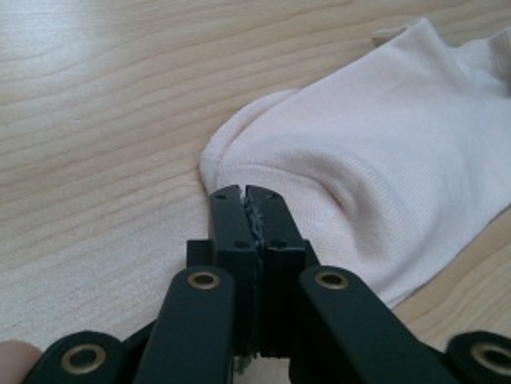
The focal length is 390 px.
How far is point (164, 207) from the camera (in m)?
0.119
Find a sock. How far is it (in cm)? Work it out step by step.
Location: (398, 149)
Edge pixels: (335, 72), (462, 246)
Size in the image = sqrt((462 - 335)^2 + (246 - 72)^2) = 215 px
Actual size ≈ 7.9 cm
Distance = focal length * actual size / size in the image = 390 * 7.9 / 215 = 14.3 cm
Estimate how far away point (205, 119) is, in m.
0.141
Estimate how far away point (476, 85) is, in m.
0.177
